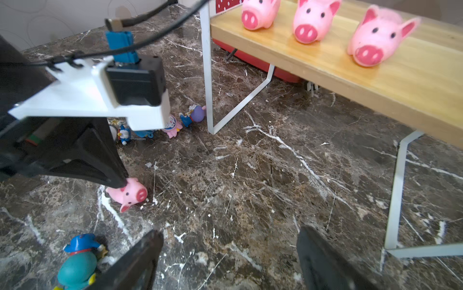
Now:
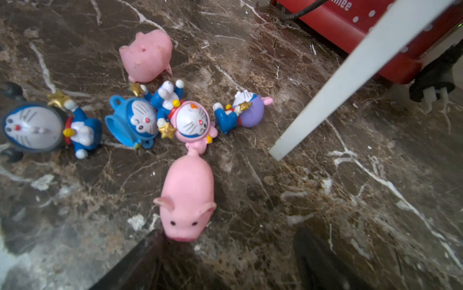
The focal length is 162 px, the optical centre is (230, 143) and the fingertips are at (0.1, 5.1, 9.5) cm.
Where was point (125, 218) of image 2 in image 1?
[144, 164]
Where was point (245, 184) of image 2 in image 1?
[196, 147]
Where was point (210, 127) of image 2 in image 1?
[177, 124]
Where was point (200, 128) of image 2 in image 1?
[171, 124]
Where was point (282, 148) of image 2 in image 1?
[216, 128]
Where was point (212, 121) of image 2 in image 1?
[178, 121]
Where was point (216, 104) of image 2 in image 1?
[179, 113]
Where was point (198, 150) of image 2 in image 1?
[173, 135]
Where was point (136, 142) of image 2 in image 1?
[145, 136]
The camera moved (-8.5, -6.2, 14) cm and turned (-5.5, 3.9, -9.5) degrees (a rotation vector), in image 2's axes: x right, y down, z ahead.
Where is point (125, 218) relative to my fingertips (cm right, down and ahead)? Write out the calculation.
In image 1: (144, 164)
Lens distortion: small
With the camera's turn undone = (144, 164) rotated by (5.5, -3.9, 9.5) degrees = (129, 133)
Disparity in y = 133 - 218 = -85 px
Pixels from centre = 133 - 143 = -10 px
Depth = (focal length * move down - pixels from centre * move ahead) / disparity = (162 * (-6.2) - (-10) * 14) / (-85) = (-1004.4 - (-140)) / (-85) = -864.4 / (-85) = 10.2 cm
Right of the camera ~ -6.7 cm
Down from the camera ~ 4.4 cm
Offset = (right, down, depth) - fingertips = (-6.7, 4.4, 10.2) - (0.1, 5.1, 9.5) = (-6.8, -0.7, 0.7) cm
Between the fingers? no
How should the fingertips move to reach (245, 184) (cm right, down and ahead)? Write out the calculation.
In image 1: (196, 147)
Lens distortion: small
With the camera's turn undone = (196, 147) rotated by (5.5, -3.9, 9.5) degrees = (185, 125)
Disparity in x = 185 - 245 = -60 px
Pixels from centre = 185 - 230 = -45 px
Depth = (focal length * move right - pixels from centre * move ahead) / disparity = (162 * (-8.5) - (-45) * 14) / (-60) = (-1377 - (-630)) / (-60) = -747 / (-60) = 12.4 cm
Right of the camera ~ 1.1 cm
Down from the camera ~ 3.0 cm
Offset = (right, down, depth) - fingertips = (1.1, 3.0, 12.4) - (0.1, 5.1, 9.5) = (1.0, -2.1, 2.9) cm
Between the fingers? no
